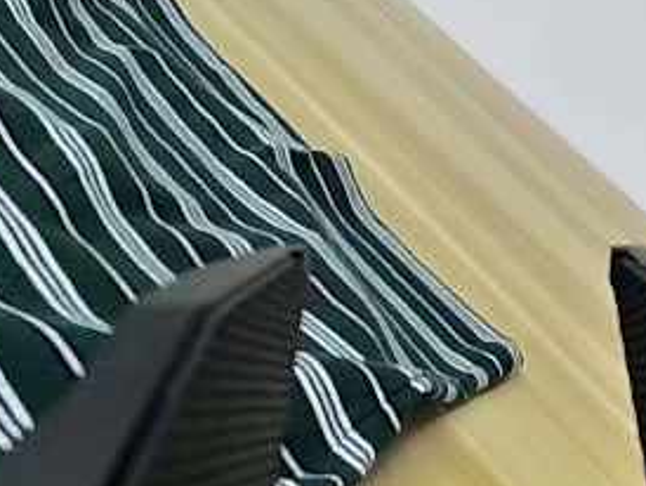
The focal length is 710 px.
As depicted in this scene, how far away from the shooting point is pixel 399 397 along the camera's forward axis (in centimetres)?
25.5

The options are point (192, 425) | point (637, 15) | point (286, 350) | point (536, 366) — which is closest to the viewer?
point (192, 425)

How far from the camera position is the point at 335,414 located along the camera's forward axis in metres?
0.233

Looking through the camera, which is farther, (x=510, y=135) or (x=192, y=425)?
(x=510, y=135)

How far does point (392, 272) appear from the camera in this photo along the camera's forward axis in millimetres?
326

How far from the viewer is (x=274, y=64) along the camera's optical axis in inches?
16.71

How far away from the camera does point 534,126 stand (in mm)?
627

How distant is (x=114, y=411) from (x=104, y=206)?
18.5 centimetres

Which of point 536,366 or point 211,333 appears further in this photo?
point 536,366

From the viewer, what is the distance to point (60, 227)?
22.2 cm

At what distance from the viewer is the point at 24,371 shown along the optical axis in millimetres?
173

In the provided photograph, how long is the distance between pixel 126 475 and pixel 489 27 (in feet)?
2.085

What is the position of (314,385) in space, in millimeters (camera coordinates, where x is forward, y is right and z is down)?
(238, -2, 47)

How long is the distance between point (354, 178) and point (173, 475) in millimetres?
313

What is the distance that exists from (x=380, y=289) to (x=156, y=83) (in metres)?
0.140

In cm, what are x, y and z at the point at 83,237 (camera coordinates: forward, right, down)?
(22.5, -7.2, -0.2)

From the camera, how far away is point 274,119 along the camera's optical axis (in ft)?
1.235

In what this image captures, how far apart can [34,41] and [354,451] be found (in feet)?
0.689

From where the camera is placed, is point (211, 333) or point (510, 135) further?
point (510, 135)

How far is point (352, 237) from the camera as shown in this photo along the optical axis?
1.089 ft

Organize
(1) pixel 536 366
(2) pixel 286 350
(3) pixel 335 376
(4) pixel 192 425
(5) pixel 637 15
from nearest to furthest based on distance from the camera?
1. (4) pixel 192 425
2. (2) pixel 286 350
3. (3) pixel 335 376
4. (1) pixel 536 366
5. (5) pixel 637 15

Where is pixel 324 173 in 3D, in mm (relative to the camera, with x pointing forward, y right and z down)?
(357, 1, -35)

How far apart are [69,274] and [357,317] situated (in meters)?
0.113
